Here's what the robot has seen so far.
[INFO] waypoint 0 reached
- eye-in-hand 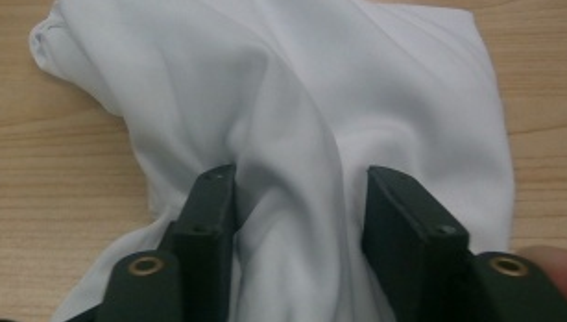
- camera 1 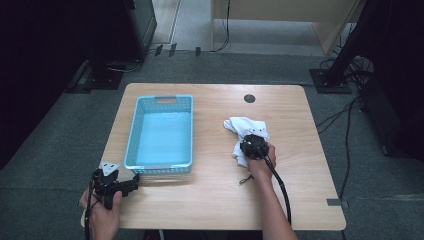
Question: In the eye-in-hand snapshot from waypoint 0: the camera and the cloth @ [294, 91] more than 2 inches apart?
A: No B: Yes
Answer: B

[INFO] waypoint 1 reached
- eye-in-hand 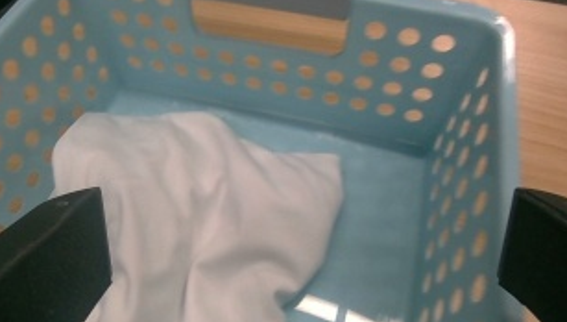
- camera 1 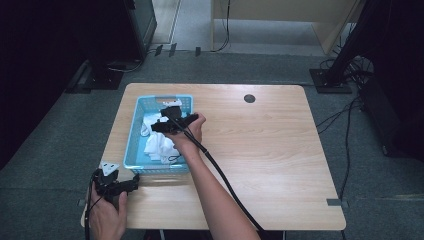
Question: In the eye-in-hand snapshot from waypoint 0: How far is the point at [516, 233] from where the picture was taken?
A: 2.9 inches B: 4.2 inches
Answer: B

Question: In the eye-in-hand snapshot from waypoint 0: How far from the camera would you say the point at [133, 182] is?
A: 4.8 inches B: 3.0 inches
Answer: A

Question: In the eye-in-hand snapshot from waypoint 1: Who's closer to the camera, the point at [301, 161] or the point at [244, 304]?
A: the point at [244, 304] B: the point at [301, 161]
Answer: A

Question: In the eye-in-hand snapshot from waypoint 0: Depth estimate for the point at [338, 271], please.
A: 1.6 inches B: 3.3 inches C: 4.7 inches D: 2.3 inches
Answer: B

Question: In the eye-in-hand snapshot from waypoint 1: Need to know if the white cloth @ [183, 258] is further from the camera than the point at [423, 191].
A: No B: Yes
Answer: A

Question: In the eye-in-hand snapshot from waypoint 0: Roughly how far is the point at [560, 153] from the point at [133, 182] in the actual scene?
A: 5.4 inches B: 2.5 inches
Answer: A

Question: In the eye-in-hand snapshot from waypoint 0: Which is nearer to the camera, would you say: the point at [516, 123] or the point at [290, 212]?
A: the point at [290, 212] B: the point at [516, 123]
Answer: A

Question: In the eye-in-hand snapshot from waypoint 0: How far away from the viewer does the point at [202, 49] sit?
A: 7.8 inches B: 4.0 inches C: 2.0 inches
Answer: B

